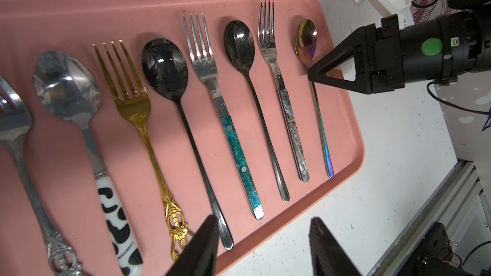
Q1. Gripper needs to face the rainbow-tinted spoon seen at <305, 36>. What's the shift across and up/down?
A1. Right 5.6 centimetres, up 5.8 centimetres.

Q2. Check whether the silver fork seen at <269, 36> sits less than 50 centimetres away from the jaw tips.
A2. Yes.

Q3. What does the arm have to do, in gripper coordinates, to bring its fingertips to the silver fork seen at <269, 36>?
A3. Right 0.5 centimetres, up 5.9 centimetres, forward 21.3 centimetres.

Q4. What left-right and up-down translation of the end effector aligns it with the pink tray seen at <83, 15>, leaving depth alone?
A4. Left 16.6 centimetres, up 8.5 centimetres.

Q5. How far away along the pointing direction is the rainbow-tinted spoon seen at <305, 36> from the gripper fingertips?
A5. 22.4 centimetres.

